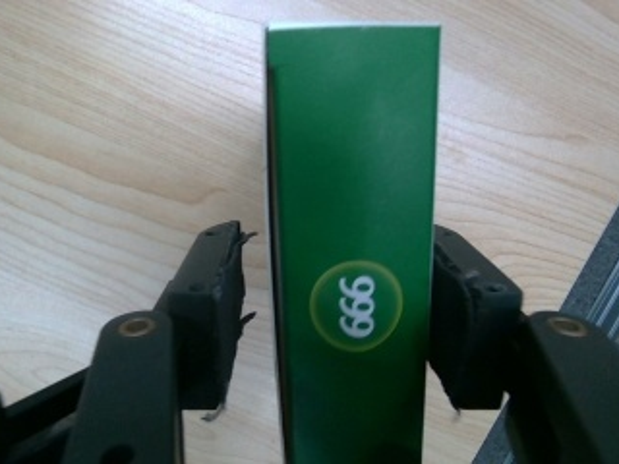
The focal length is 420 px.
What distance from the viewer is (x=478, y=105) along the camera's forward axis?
0.21 meters

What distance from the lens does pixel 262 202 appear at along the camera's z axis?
0.21 meters

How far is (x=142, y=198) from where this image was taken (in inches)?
8.01

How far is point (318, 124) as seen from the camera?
7.0 centimetres

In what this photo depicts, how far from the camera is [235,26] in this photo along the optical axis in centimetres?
19.2

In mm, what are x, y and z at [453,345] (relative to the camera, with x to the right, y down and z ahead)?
(27, 22, 81)

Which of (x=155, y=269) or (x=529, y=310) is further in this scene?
(x=529, y=310)

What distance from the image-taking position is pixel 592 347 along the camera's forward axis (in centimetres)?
6.6

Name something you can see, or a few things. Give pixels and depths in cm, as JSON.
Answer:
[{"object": "tall green carton", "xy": [354, 194], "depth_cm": 7.4}]

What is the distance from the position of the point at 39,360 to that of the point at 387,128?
229mm

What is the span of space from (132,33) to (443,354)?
0.19 meters

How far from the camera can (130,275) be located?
0.691 feet

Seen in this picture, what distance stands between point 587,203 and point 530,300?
0.194 feet

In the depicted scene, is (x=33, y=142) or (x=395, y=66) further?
(x=33, y=142)

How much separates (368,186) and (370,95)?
0.049 ft

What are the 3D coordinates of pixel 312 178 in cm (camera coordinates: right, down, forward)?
(0.0, -0.9, 7.2)

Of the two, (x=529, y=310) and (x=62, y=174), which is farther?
(x=529, y=310)

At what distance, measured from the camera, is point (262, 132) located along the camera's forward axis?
20.3 cm
